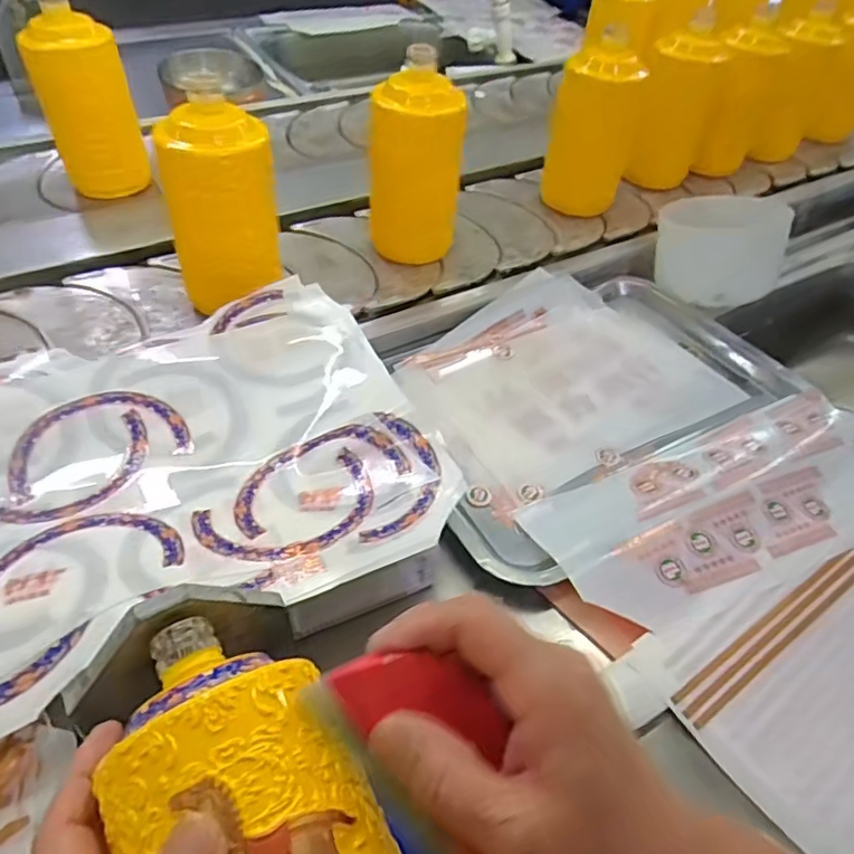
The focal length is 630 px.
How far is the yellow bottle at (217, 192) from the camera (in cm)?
52.9
